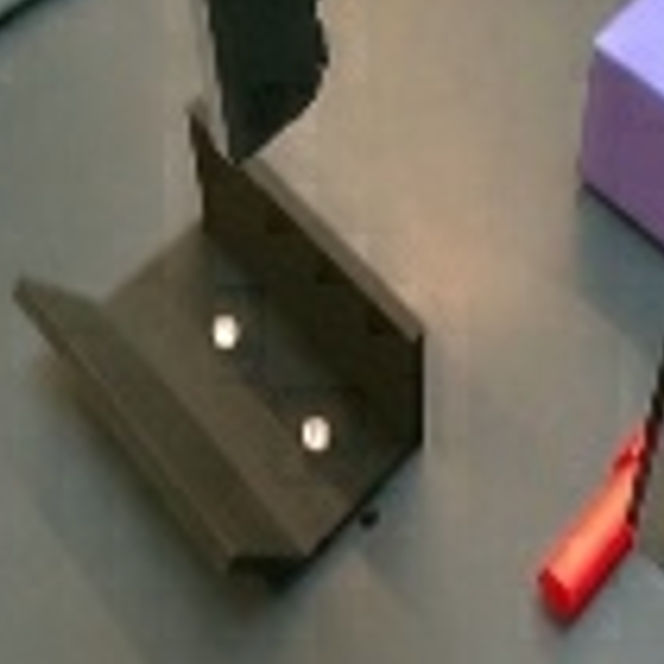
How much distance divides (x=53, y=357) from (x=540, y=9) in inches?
10.04

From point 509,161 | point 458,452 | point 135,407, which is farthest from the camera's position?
point 509,161

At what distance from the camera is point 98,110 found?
1.499 feet

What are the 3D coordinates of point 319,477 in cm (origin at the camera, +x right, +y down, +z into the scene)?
(-0.4, 3.9, 34.7)

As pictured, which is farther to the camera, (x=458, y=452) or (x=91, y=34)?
(x=91, y=34)

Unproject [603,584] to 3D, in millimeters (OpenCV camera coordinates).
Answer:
(93, 64, 326)

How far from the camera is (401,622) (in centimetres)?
32.4

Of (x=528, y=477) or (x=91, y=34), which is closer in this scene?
(x=528, y=477)

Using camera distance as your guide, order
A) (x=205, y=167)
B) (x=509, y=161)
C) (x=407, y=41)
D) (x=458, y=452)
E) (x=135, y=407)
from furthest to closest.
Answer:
(x=407, y=41) > (x=509, y=161) > (x=205, y=167) > (x=458, y=452) > (x=135, y=407)

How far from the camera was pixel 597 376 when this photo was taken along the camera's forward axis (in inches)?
14.55

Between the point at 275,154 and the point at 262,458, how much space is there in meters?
0.12

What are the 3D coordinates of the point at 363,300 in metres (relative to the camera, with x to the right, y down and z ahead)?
(0.011, -0.007, 0.335)

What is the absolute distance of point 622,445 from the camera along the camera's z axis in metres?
0.34

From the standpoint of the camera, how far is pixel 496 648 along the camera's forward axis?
317mm

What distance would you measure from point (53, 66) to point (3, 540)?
0.629 ft

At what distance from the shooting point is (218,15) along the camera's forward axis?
156 millimetres

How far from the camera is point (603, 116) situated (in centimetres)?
39.1

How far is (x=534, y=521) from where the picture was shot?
0.34 metres

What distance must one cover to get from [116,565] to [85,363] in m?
0.05

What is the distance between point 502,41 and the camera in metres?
0.47

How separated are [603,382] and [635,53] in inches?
3.68

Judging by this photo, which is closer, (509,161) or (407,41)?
(509,161)

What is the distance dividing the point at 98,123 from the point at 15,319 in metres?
0.09
